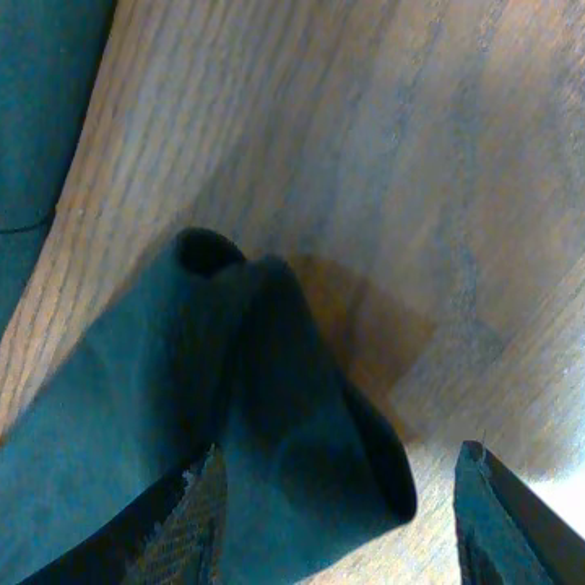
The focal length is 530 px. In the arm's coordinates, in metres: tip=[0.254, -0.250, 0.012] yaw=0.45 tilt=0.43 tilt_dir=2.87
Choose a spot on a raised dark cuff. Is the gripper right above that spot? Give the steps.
Raised dark cuff: pixel (290, 407)
Spot straight below the gripper: (364, 449)
Gap right in the picture ≈ -0.017 m
Gap up in the picture ≈ 0.007 m
Picture right, in the arm's axes = (cos(yaw), sin(yaw)) = (cos(0.45), sin(0.45)) = (0.900, 0.435)
Picture up, in the arm's axes = (-sin(yaw), cos(yaw)) = (-0.435, 0.900)
Move = gap right × picture right + gap up × picture up = -0.017 × (0.900, 0.435) + 0.007 × (-0.435, 0.900) = (-0.018, -0.001) m
New position = tip + move = (0.254, -0.250) + (-0.018, -0.001) = (0.236, -0.251) m
Length of the move = √((-0.018)² + (-0.001)²) = 0.018 m
Lined up (within 0.02 m)? 0.018 < 0.02, so yes
